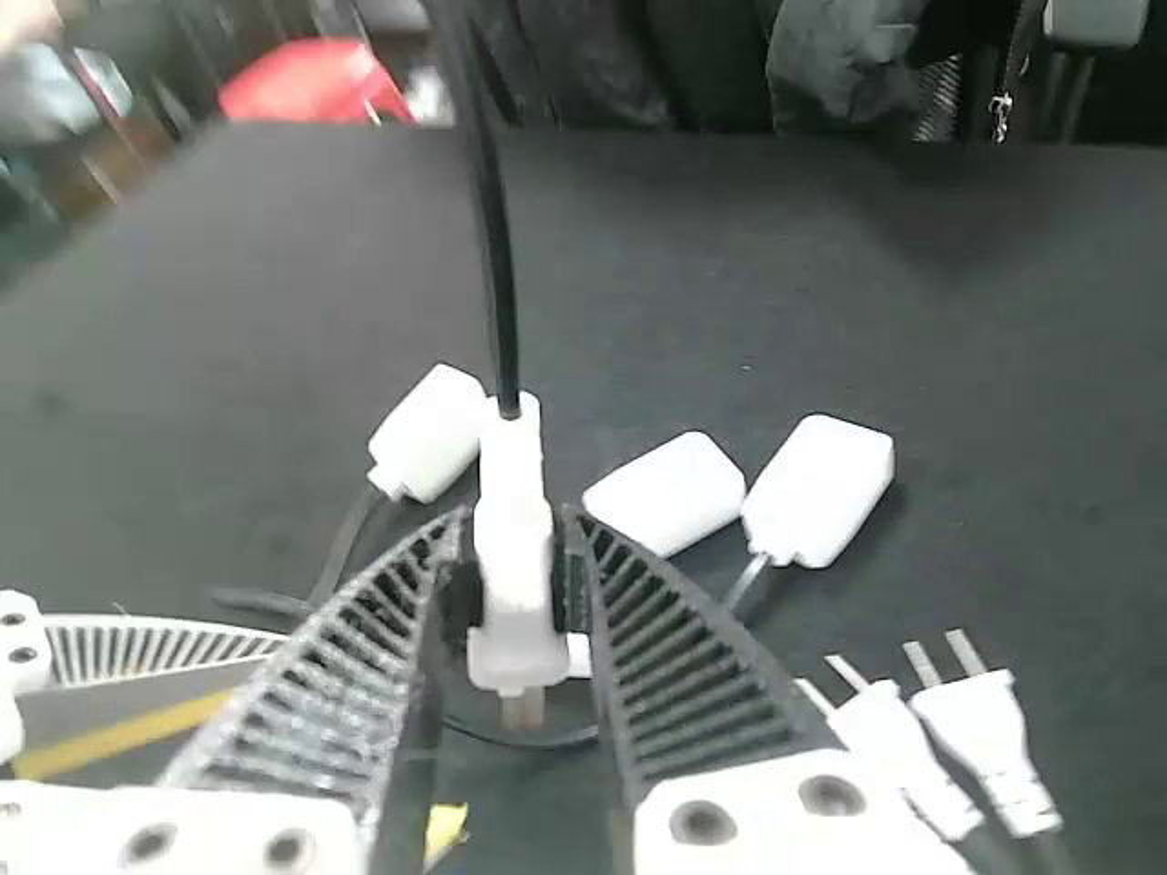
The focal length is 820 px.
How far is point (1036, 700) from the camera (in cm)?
21.5
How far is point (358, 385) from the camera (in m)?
0.408
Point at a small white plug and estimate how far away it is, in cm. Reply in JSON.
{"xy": [872, 724], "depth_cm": 21.7}
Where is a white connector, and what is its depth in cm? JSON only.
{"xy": [974, 719], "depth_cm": 21.2}
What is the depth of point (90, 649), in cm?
17.2
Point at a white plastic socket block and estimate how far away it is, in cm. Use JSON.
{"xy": [666, 500], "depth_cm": 27.8}
